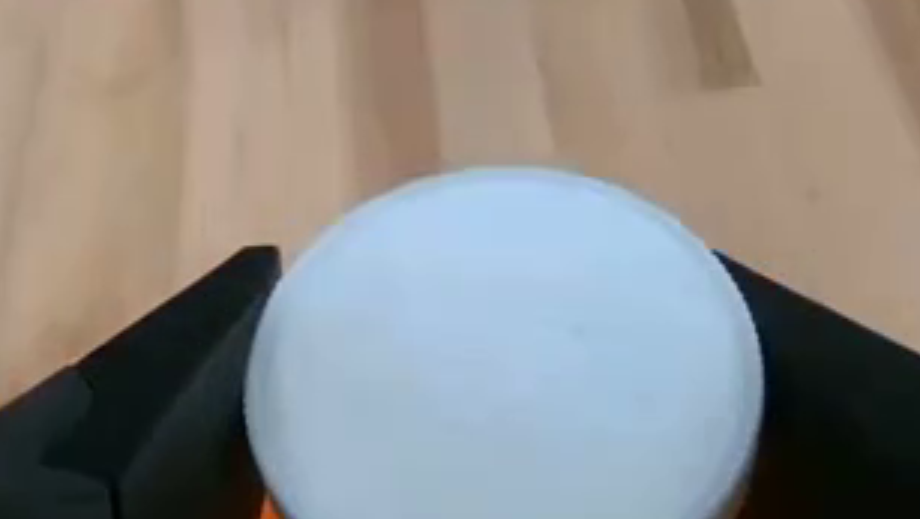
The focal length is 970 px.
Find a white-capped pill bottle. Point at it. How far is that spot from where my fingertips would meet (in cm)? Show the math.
Where the fingertips would meet: at (489, 295), depth ≈ 11.0 cm
White-capped pill bottle: at (504, 364), depth ≈ 8.3 cm
Forward = object depth - fingertip depth = 8.3 - 11.0 = -2.7 cm
Right of the fingertips ≈ -0.1 cm
Down from the fingertips ≈ 0.1 cm
Distance = √(forward² + right² + down²) = √((-2.7)² + (-0.1)² + 0.1²) = 2.7 cm
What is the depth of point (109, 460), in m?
0.062
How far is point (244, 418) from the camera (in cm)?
8.6
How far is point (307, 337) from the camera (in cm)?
8.7
